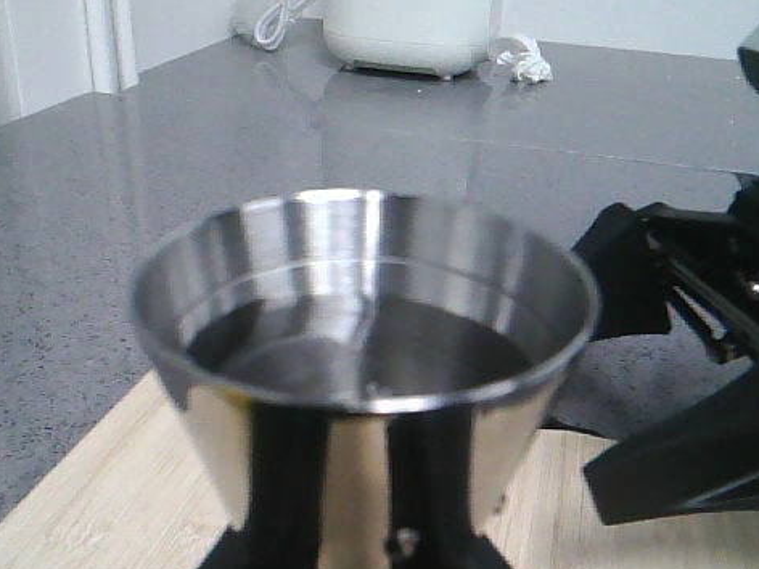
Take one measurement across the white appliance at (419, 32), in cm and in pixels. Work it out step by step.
Real size: about 20.0 cm
Endpoints: (324, 32), (489, 32)
Size in the image = 489 - 324 = 165 px
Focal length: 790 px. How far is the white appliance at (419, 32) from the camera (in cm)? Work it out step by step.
Depth = focal length * real size / size in the image = 790 * 20.0 / 165 = 95.8 cm
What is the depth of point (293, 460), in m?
0.07
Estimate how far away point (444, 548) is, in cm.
8.3
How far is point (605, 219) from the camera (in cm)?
30.6
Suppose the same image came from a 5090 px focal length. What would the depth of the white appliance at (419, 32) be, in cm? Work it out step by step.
Depth = focal length * real size / size in the image = 5090 * 20.0 / 165 = 617.0 cm
